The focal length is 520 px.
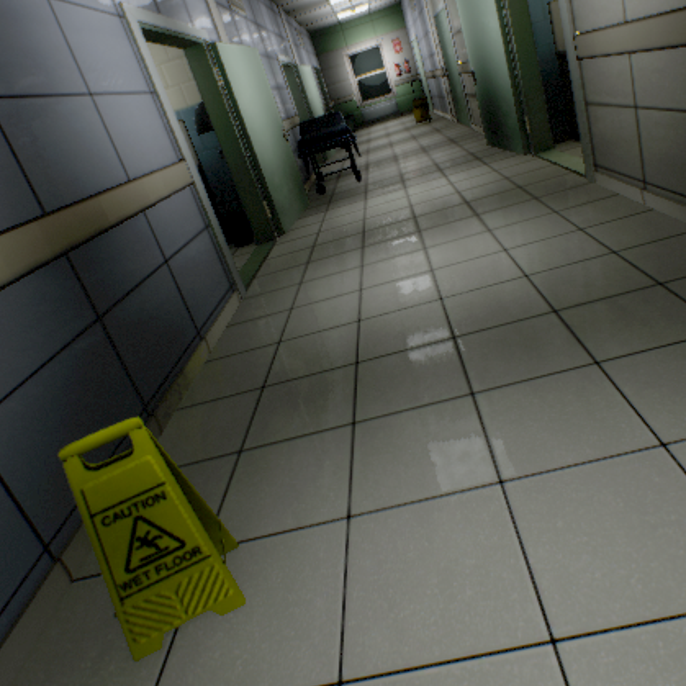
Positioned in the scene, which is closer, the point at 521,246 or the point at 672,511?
the point at 672,511

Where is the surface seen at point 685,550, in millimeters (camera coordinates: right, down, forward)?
(835, 496, 1312)

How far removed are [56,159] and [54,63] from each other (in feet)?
1.84

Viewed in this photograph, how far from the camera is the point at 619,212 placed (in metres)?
3.33

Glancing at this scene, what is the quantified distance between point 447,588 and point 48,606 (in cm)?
129

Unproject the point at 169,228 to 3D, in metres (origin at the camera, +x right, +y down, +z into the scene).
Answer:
(-1.08, -0.73, 3.26)

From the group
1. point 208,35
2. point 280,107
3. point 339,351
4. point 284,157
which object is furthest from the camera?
point 280,107

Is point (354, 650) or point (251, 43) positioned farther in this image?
point (251, 43)

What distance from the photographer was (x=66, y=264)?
227 centimetres

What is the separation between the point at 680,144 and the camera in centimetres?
269

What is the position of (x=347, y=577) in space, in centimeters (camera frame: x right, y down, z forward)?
(2, 65, 159)

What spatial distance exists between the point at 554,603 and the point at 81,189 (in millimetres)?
2485

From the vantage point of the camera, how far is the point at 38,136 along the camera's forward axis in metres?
2.25

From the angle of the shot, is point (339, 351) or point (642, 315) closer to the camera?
point (642, 315)

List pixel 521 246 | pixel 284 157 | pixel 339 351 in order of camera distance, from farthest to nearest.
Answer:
pixel 284 157 → pixel 521 246 → pixel 339 351

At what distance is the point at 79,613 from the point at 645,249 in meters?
2.97

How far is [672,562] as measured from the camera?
4.27ft

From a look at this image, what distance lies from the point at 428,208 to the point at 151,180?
2731mm

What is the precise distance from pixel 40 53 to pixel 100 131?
0.45 m

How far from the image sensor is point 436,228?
4.27 meters

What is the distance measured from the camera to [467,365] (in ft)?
7.61

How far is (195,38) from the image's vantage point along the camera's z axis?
4572mm

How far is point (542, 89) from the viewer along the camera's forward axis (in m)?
5.18
